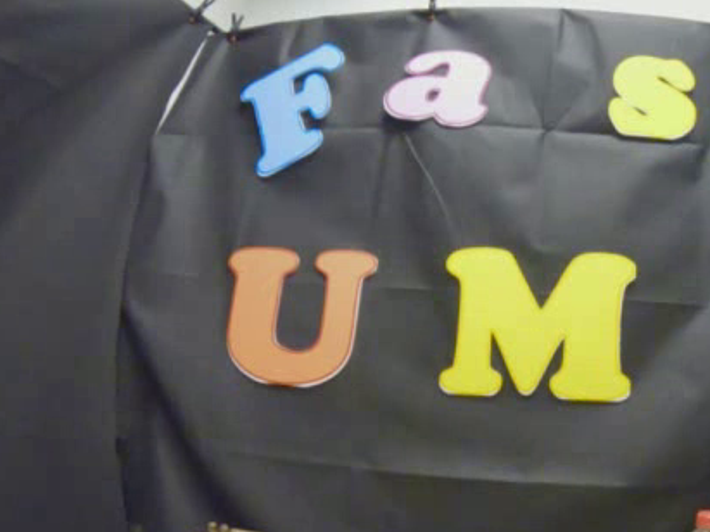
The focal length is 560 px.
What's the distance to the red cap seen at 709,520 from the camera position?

The red cap seen at 709,520 sits about 19.2in away.

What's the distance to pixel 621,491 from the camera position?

Pixel 621,491 sits about 32.2in away.

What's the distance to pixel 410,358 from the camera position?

Pixel 410,358 sits about 40.8in away.

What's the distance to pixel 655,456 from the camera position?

Pixel 655,456 sits about 32.1in away.

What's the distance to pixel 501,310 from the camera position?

Pixel 501,310 sits about 39.7in away.

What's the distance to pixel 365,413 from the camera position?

Pixel 365,413 sits about 40.5in away.

